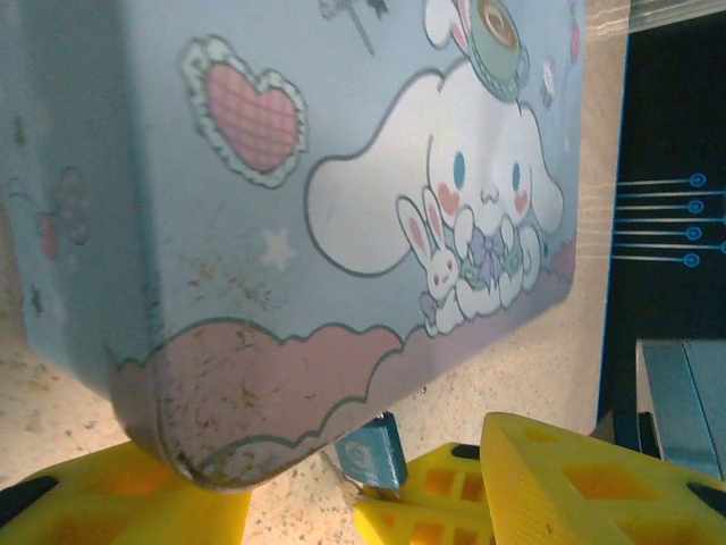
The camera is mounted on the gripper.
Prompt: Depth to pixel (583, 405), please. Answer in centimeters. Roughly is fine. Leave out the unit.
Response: 53

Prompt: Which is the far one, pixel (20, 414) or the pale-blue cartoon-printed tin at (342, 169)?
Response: pixel (20, 414)

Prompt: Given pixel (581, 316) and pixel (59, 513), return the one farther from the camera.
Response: pixel (581, 316)

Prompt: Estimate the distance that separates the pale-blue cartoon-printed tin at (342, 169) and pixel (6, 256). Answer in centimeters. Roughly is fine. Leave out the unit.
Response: 8

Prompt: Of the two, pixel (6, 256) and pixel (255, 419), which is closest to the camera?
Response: pixel (255, 419)

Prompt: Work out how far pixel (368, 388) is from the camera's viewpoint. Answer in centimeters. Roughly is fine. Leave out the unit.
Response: 8

